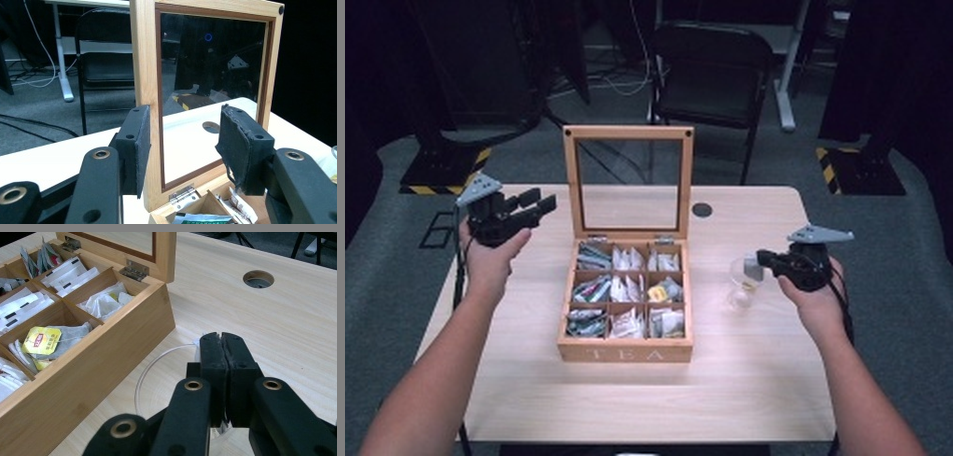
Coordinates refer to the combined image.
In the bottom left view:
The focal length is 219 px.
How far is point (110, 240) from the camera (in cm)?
28.1
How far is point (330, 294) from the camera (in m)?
0.322
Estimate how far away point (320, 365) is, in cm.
24.5
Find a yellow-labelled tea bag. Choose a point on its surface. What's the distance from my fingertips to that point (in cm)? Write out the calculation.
Where the fingertips would meet: pixel (217, 348), depth ≈ 11.2 cm
Yellow-labelled tea bag: pixel (42, 338), depth ≈ 21.5 cm
Forward = object depth − fingertip depth = 21.5 − 11.2 = 10.3 cm
Right of the fingertips ≈ -16.5 cm
Down from the fingertips ≈ -0.4 cm
Distance = √(forward² + right² + down²) = √(10.3² + (-16.5)² + (-0.4)²) = 19.5 cm
